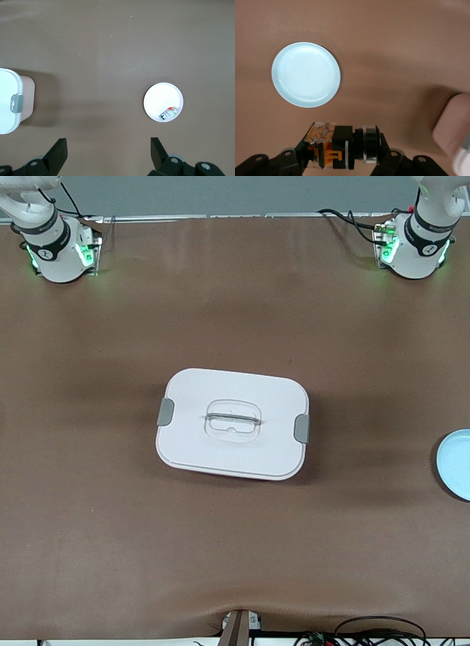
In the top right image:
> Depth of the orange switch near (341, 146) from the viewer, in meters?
about 0.116 m
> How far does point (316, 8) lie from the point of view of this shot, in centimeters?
about 36.4 cm
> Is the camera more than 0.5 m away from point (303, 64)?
no
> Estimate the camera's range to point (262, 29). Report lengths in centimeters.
about 36.7 cm
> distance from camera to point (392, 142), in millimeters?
about 510 mm
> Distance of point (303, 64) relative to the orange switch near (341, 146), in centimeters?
about 33.0 cm
